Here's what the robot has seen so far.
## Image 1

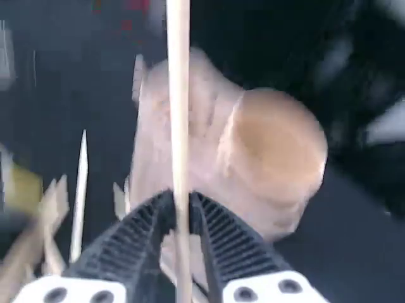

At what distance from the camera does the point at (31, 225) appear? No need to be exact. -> 30 cm
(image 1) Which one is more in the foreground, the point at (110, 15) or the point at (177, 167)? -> the point at (177, 167)
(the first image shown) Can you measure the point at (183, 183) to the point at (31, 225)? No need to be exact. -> 24 cm
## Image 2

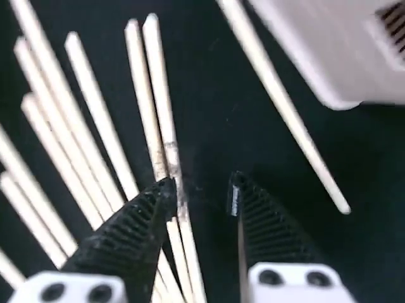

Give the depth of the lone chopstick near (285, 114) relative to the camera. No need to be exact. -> 15 cm
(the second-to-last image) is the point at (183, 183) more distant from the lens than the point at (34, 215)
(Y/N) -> N
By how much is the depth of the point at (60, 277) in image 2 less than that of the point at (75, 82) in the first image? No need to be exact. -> 33 cm
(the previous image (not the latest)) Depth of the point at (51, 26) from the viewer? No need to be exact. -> 46 cm
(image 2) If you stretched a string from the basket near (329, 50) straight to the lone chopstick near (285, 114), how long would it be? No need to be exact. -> 4 cm
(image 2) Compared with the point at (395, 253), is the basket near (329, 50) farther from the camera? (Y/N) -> N
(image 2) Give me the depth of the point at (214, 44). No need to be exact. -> 14 cm
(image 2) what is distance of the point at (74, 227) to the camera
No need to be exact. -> 15 cm
